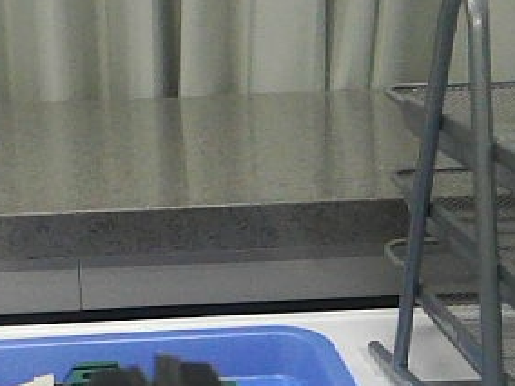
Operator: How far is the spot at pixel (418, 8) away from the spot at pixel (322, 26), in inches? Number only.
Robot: 5.6
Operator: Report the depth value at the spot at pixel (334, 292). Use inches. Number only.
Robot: 29.6
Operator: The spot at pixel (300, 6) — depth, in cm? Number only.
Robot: 127.6
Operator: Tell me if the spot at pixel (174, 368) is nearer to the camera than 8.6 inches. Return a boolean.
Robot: true
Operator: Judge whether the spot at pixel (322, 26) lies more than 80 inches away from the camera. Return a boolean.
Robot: false
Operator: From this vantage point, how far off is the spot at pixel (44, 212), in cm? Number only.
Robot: 69.8
